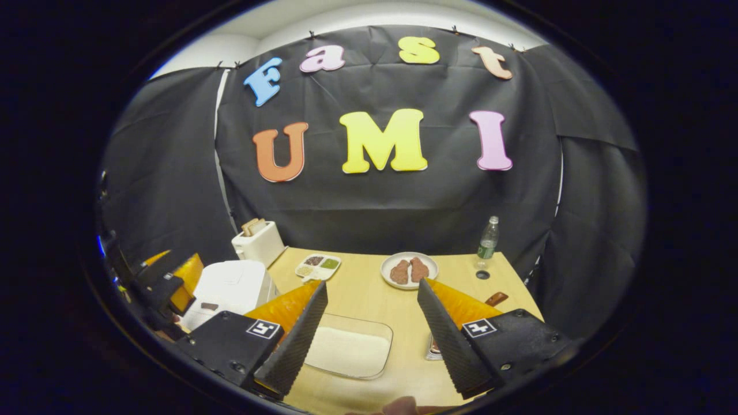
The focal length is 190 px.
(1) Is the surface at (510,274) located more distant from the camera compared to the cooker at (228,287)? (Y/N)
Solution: Y.
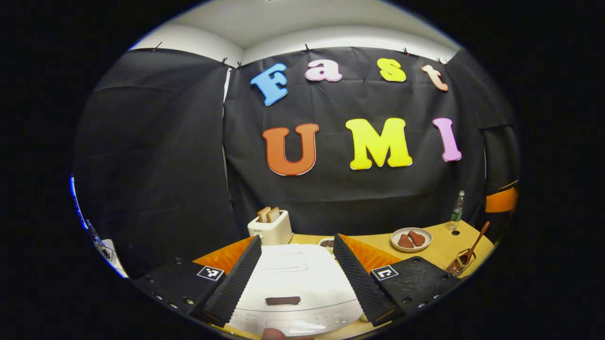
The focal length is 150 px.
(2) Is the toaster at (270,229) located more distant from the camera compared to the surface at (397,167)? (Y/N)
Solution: N.
